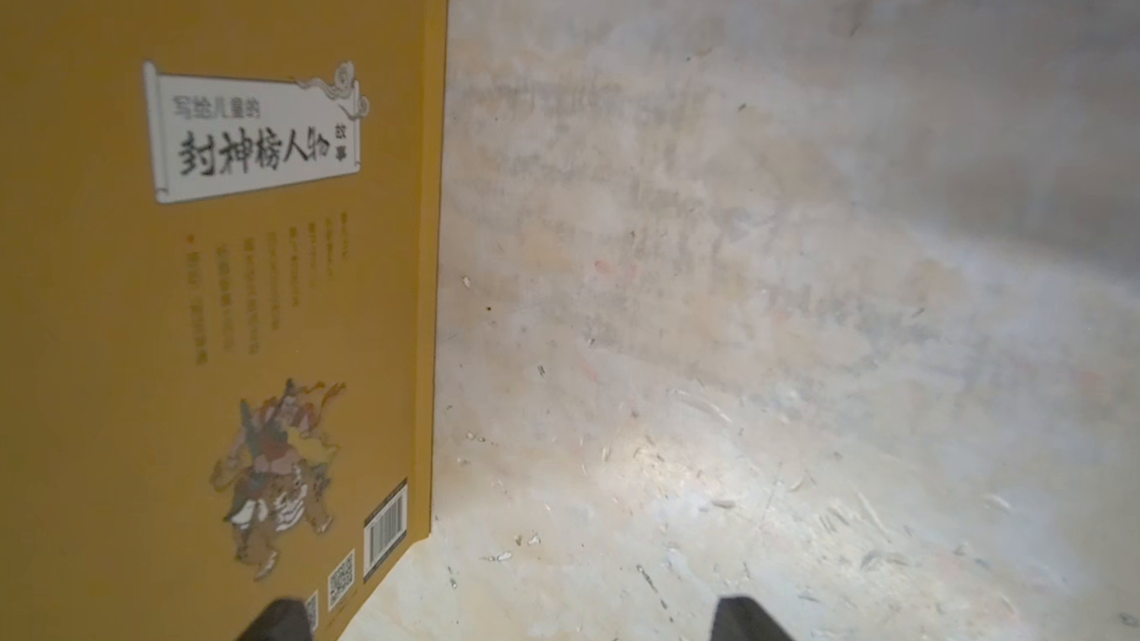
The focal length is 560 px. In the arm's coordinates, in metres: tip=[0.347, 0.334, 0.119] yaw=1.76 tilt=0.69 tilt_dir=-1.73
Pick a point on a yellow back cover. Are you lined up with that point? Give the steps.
Yellow back cover: at (105, 273)
Spot straight below the gripper: (718, 386)
Error right in the picture ≈ -0.089 m
Error up in the picture ≈ 0.044 m
Picture right, in the arm's axes = (cos(yaw), sin(yaw)) = (cos(1.76), sin(1.76)) = (-0.188, 0.982)
Picture up, in the arm's axes = (-sin(yaw), cos(yaw)) = (-0.982, -0.188)
Move = error right * picture right + error up * picture up = -0.089 * (-0.188, 0.982) + 0.044 * (-0.982, -0.188) = (-0.026, -0.096) m
New position = tip + move = (0.347, 0.334) + (-0.026, -0.096) = (0.321, 0.238) m
Length of the move = sqrt((-0.026)^2 + (-0.096)^2) = 0.099 m
Lined up (within 0.02 m)? 0.099 >= 0.02, so no
